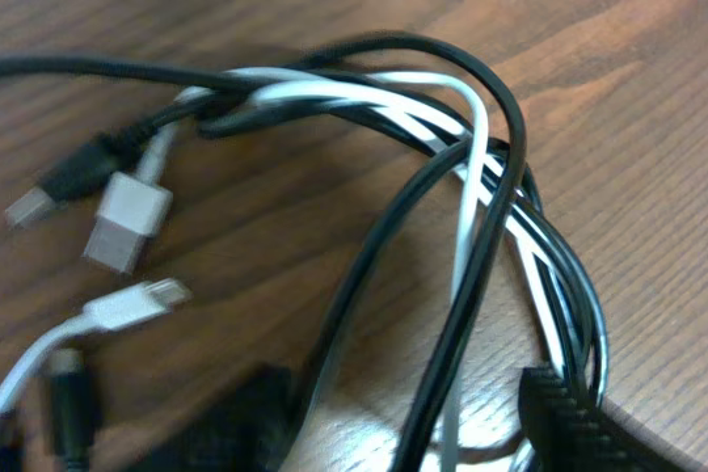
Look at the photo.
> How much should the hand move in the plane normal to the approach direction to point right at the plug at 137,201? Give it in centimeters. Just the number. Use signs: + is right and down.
-7.5, -2.9
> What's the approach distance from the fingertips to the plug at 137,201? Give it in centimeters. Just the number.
3.9
